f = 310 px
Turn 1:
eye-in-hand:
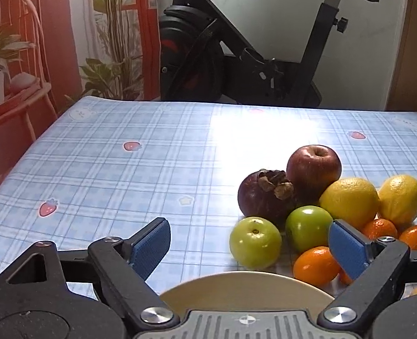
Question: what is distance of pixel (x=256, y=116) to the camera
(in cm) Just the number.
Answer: 51.7

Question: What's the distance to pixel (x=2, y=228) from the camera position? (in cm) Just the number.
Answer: 31.7

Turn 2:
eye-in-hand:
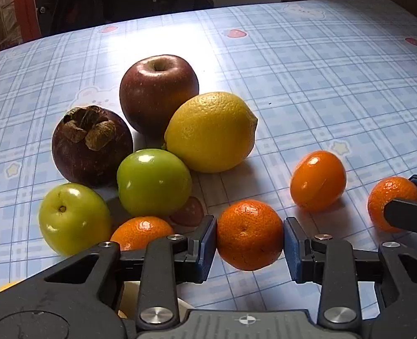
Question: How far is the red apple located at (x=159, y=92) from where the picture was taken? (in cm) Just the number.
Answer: 21.6

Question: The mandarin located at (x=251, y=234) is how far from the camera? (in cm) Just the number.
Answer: 13.7

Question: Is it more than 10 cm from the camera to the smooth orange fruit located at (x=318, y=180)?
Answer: Yes

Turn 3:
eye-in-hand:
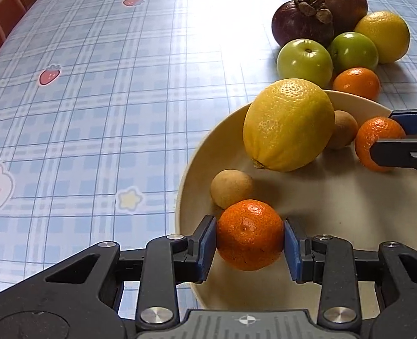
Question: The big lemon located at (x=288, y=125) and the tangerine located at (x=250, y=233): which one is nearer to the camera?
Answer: tangerine

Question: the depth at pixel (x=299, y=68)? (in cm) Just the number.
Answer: 22.7

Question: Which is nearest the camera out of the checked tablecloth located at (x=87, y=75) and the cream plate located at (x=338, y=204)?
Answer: cream plate

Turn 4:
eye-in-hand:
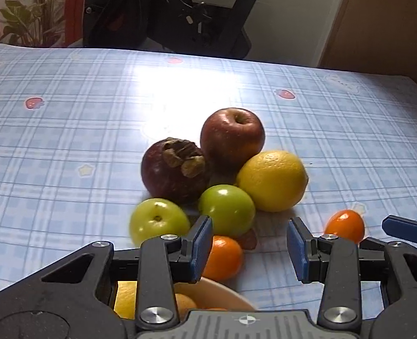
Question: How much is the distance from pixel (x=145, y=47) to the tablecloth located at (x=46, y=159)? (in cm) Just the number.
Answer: 107.6

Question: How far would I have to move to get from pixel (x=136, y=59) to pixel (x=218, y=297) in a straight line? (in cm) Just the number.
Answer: 37.7

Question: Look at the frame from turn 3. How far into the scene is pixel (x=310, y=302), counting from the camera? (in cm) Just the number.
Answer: 16.0

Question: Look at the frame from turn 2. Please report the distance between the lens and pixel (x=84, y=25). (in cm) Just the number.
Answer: 102.7

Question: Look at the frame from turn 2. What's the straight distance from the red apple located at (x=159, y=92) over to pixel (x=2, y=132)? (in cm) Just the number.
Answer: 18.9

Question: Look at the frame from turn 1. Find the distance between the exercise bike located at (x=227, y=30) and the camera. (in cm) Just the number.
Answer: 109.1

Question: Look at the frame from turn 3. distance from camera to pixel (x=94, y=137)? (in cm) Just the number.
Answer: 23.7

